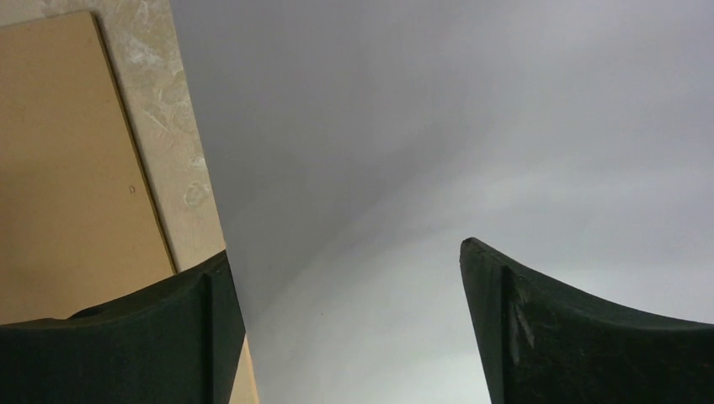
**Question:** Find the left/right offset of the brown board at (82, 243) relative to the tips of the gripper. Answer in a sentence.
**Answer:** Measured sideways from the fingers, the position of the brown board is 0.213 meters to the left.

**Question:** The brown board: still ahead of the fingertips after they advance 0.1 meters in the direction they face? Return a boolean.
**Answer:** false

